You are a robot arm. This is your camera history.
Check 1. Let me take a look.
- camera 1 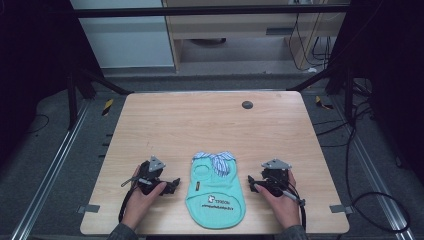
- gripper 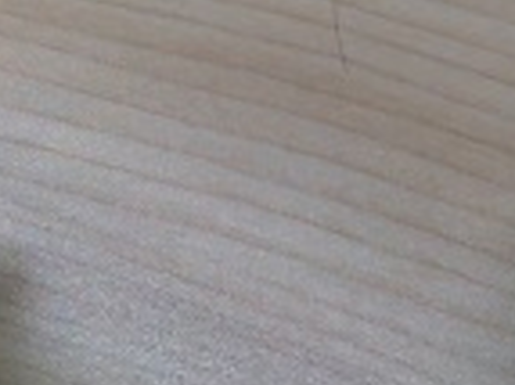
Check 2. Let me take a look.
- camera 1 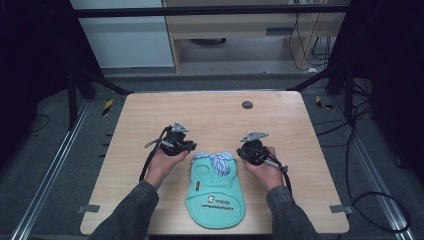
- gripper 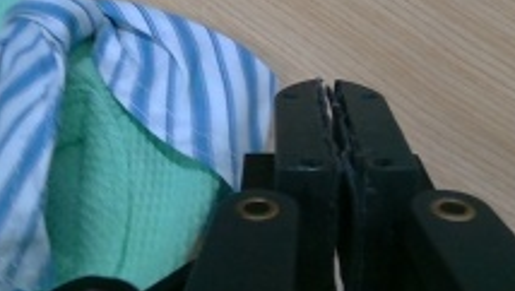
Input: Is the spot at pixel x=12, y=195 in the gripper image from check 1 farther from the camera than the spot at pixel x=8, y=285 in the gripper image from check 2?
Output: no
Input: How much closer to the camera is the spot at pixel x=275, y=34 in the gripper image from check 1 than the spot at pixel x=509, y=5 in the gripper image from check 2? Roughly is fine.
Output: 0.05 m
